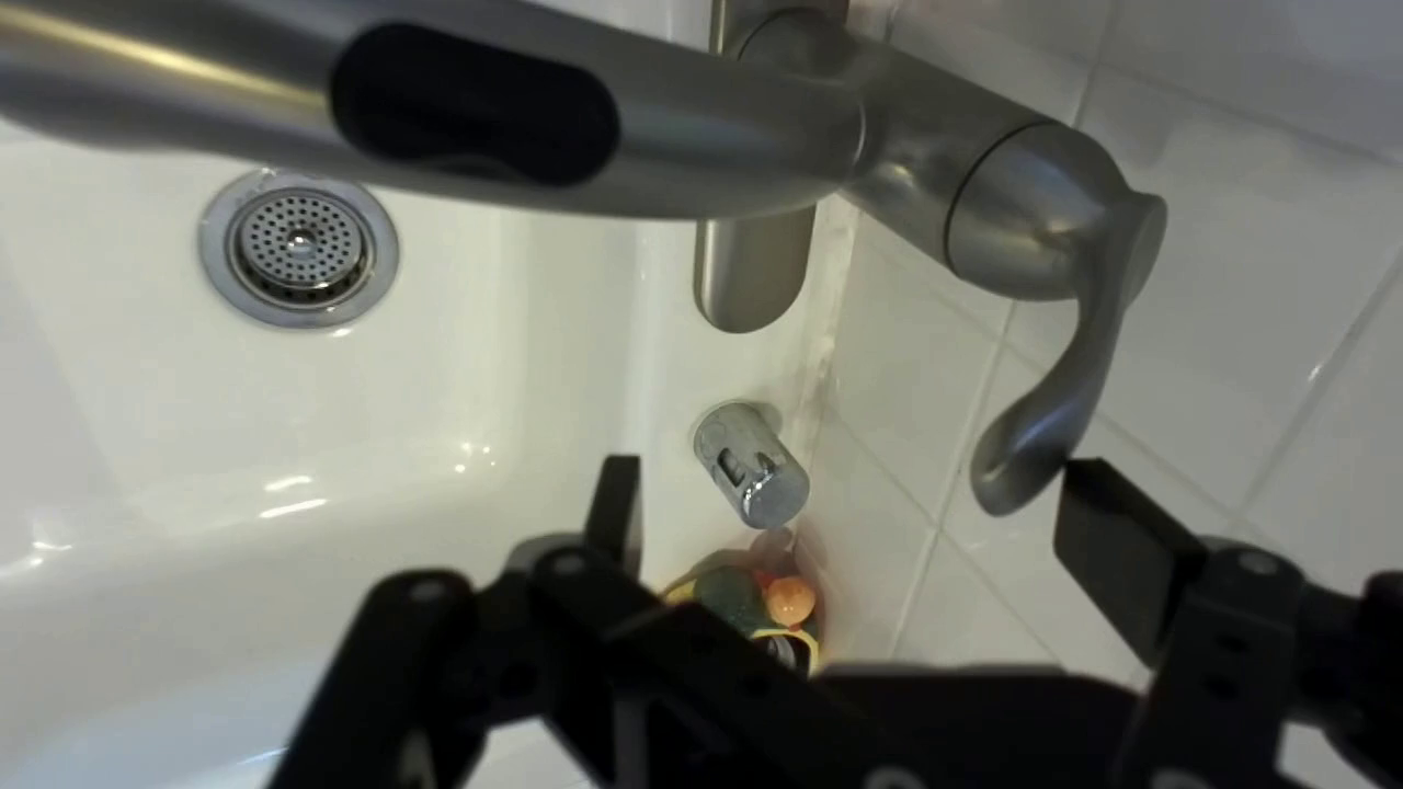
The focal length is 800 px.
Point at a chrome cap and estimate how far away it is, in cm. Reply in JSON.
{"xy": [751, 466], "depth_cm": 42.7}
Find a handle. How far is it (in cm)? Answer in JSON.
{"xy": [1069, 373], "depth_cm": 17.2}
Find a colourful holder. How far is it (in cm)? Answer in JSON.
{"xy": [756, 603], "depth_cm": 50.6}
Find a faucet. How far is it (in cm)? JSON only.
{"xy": [745, 143], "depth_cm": 15.3}
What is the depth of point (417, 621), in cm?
10.1
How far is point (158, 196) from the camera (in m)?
0.47
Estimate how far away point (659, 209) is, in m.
0.14
